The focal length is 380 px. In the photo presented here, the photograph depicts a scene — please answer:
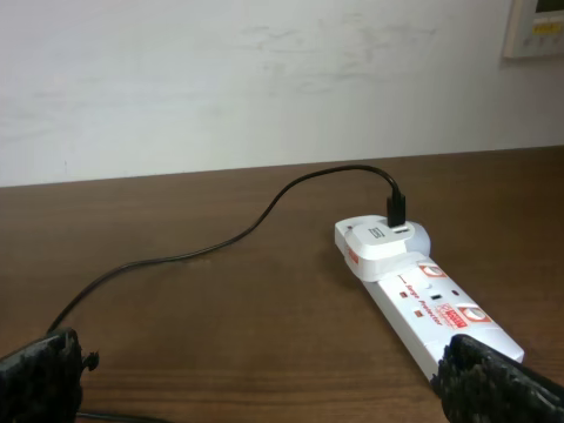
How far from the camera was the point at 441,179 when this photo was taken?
1.780ft

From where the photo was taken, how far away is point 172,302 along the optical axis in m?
0.358

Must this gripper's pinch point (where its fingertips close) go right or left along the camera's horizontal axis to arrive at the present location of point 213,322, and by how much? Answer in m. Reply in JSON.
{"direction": "left", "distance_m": 0.057}

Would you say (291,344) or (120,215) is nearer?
(291,344)

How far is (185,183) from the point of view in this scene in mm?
588

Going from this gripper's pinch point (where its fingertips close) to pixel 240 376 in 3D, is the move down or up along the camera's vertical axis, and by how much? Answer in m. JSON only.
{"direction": "down", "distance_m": 0.089}

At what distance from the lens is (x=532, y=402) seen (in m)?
0.067

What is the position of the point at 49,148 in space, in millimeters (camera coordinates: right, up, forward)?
(-377, 102, 600)

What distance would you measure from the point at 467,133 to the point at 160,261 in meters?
0.494

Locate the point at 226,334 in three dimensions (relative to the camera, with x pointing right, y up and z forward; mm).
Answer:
(-48, -104, 321)

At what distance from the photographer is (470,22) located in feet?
1.727

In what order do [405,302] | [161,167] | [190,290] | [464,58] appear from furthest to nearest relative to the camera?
1. [161,167]
2. [464,58]
3. [190,290]
4. [405,302]

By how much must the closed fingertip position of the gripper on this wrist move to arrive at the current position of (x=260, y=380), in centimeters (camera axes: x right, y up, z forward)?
(-1.2, -9.0, 18.6)

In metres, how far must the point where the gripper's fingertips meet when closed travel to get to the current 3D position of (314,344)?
0.225

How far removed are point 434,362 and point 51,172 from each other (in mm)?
629

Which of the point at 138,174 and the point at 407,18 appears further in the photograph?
the point at 138,174

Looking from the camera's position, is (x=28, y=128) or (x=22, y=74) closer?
(x=22, y=74)

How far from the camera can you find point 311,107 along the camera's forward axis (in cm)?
57.9

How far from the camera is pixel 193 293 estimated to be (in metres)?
0.368

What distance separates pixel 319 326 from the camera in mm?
323

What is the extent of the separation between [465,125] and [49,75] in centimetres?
63.2

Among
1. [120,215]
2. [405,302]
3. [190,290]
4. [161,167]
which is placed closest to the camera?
[405,302]

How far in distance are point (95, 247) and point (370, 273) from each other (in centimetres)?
32.6

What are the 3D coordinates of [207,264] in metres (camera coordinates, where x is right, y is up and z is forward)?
(-0.080, -0.057, 0.406)

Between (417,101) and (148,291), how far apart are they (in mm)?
462

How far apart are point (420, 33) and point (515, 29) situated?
0.123 m

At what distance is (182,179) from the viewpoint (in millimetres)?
602
